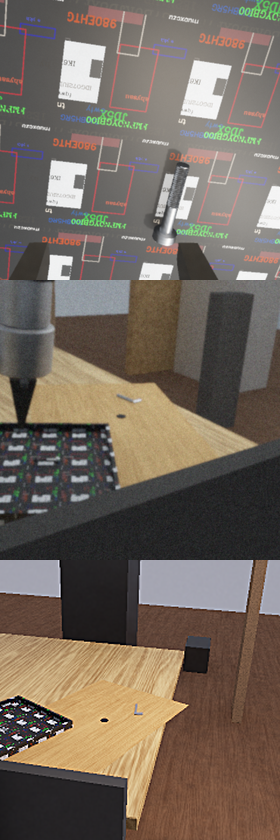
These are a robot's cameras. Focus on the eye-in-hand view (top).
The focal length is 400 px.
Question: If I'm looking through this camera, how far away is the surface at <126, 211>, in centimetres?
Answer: Close to 19.2 centimetres.

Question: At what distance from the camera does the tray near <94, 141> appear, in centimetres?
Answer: I'd say 17.6 centimetres.

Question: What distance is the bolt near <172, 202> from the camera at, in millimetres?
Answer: The bolt near <172, 202> sits about 184 millimetres away.

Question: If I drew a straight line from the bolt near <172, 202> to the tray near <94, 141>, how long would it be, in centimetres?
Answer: About 4.6 centimetres, straight-line.

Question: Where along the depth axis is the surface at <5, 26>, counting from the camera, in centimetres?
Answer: 15.2 centimetres from the camera.

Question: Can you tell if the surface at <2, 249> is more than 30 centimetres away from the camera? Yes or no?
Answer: no

